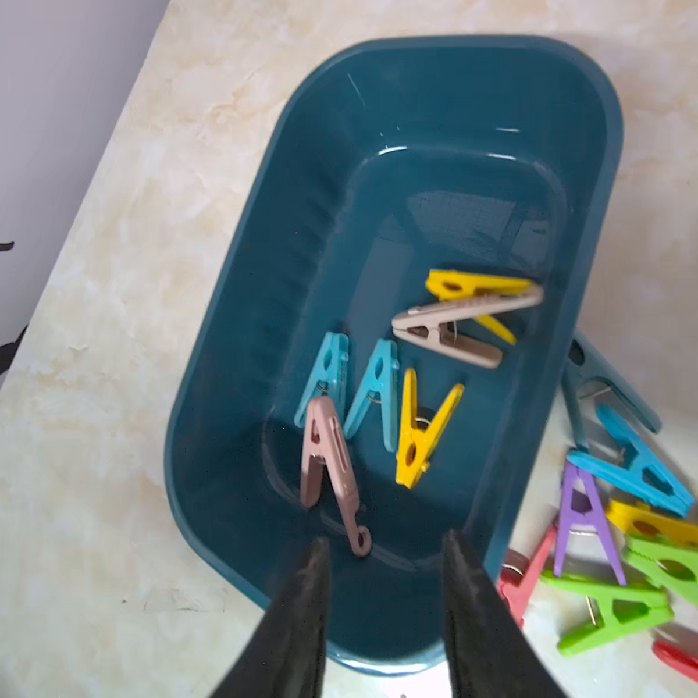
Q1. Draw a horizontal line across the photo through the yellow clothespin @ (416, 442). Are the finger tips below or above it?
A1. below

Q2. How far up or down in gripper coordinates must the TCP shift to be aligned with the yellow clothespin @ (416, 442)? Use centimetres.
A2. 4.4 centimeters down

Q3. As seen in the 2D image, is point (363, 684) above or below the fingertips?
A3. below

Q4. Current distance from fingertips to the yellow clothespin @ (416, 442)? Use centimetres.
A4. 10.4 centimeters

